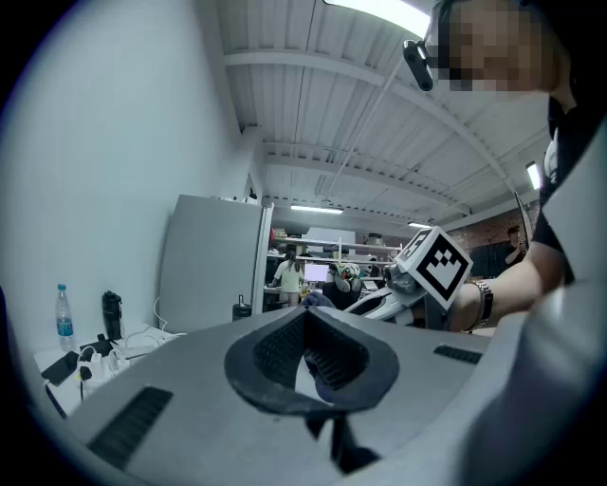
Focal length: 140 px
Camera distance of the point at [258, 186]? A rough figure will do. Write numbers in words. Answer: two hundred one centimetres
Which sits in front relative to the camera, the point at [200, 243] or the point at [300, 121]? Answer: the point at [200, 243]
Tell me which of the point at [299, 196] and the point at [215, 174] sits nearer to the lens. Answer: the point at [215, 174]
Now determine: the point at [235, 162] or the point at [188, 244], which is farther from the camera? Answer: the point at [235, 162]
